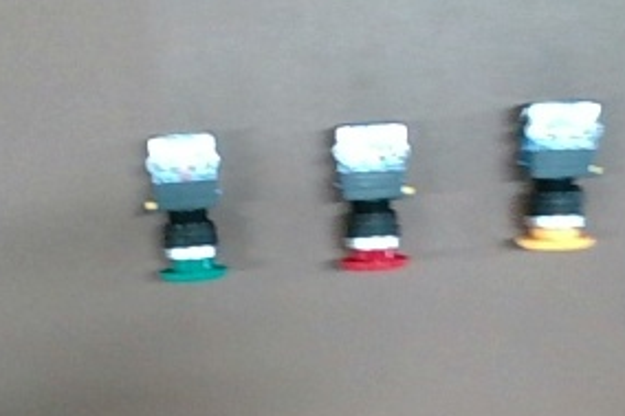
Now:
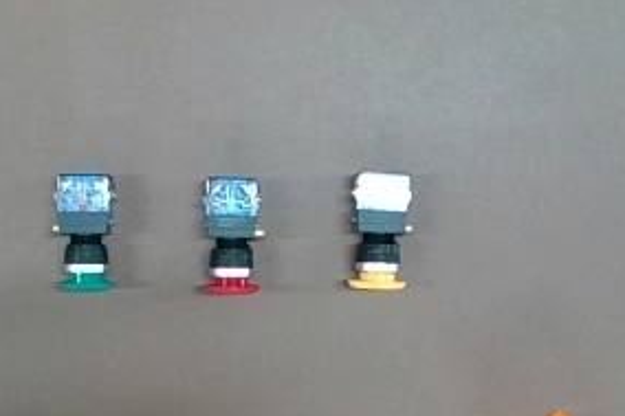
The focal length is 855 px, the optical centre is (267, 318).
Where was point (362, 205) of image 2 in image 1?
[535, 145]
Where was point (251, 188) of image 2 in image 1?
[398, 134]
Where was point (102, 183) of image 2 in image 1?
[205, 144]
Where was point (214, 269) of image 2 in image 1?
[351, 240]
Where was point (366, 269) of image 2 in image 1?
[540, 225]
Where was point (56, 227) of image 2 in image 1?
[150, 204]
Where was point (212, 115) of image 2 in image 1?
[334, 45]
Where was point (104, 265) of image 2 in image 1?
[214, 246]
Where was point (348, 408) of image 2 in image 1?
[518, 394]
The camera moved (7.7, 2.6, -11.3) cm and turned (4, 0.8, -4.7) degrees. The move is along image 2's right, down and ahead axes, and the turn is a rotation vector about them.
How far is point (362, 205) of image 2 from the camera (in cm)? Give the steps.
Match in image 1: (535, 145)
Lens distortion: small
Without the rotation = (535, 145) rotated by (-4, -0.8, 4.7) degrees = (530, 229)
Disparity in x = 530 - 362 = 168 px
Pixels from centre = 530 - 267 = 263 px
Depth = (focal length × move right - pixels from centre × move ahead) / disparity = (855 × 7.7 - 263 × (-11.3)) / 168 = (6583.5 - (-2971.9)) / 168 = 9555.4 / 168 = 56.9 cm
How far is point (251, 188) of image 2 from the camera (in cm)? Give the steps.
Match in image 1: (398, 134)
Lens distortion: small
Without the rotation = (398, 134) rotated by (-4, -0.8, 4.7) degrees = (396, 207)
Disparity in x = 396 - 251 = 145 px
Pixels from centre = 396 - 267 = 129 px
Depth = (focal length × move right - pixels from centre × move ahead) / disparity = (855 × 7.7 - 129 × (-11.3)) / 145 = (6583.5 - (-1457.7)) / 145 = 8041.2 / 145 = 55.5 cm
